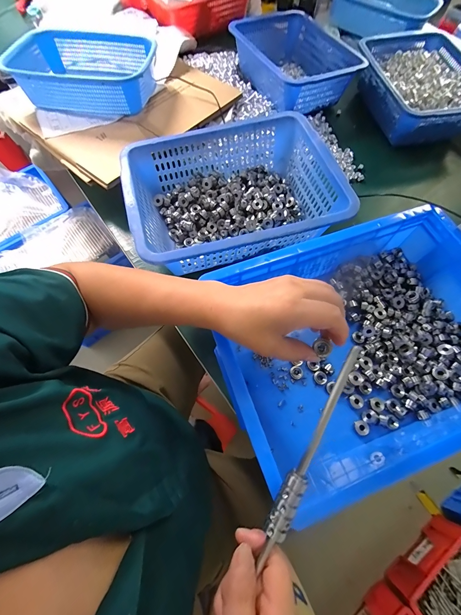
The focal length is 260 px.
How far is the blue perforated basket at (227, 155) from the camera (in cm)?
46.7
